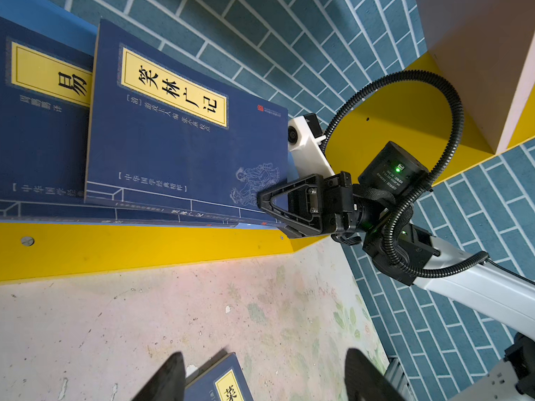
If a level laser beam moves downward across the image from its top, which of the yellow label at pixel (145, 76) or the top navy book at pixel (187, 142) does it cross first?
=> the yellow label
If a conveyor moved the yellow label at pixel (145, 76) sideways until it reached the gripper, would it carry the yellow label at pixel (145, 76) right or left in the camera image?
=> right
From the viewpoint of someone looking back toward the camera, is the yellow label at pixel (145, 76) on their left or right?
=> right
